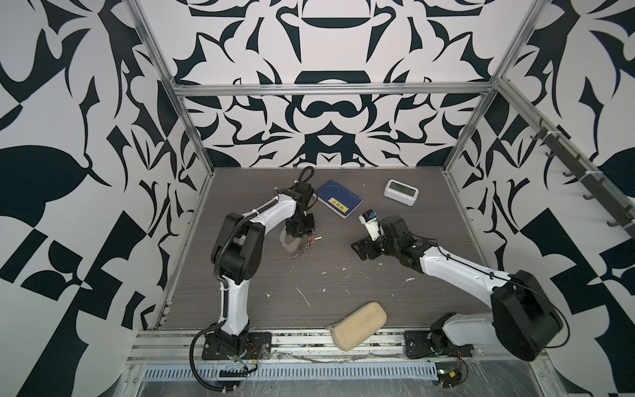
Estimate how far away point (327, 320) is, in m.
0.804
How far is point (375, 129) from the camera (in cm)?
110.9
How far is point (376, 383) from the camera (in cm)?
69.9
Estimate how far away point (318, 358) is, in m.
0.740
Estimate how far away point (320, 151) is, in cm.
121.0
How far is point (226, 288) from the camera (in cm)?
55.9
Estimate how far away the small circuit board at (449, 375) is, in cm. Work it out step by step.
Actual size ~ 7.3 cm
Opposite edges: (436, 375), (462, 375)
Apparent size = 462 - 436 = 26 px
Focal length ~ 250 px
Depth = focal length * actual size / apparent size = 250 * 7.3 / 26 = 70.2 cm
